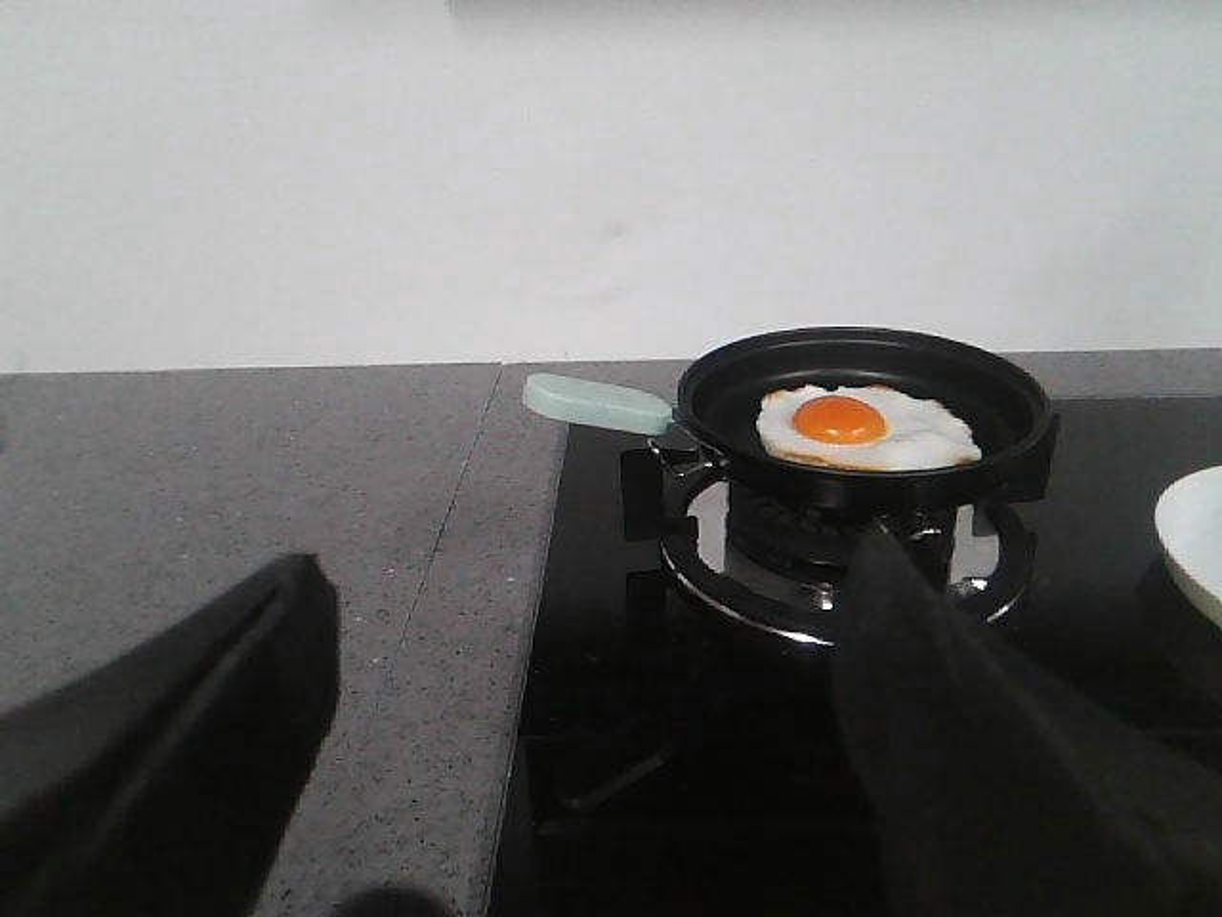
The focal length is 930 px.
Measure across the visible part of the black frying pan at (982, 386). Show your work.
Actual span: about 21.1 cm
Edges: (569, 420), (1054, 420)
Span in pixels = 1054 - 569 = 485 px
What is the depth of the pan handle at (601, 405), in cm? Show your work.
Actual span: about 6.5 cm
Edges: (523, 392), (672, 417)
Span in pixels = sqrt((672 - 523)^2 + (417 - 392)^2) = 151 px
Distance = focal length * actual span / span in pixels = 930 * 6.5 / 151 = 40.0 cm
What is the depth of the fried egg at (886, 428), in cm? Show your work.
Actual span: about 9.7 cm
Edges: (756, 425), (970, 430)
Span in pixels = sqrt((970 - 756)^2 + (430 - 425)^2) = 214 px
Distance = focal length * actual span / span in pixels = 930 * 9.7 / 214 = 42.2 cm
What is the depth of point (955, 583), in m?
0.434
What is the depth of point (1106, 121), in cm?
64.9
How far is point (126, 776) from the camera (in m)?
0.073
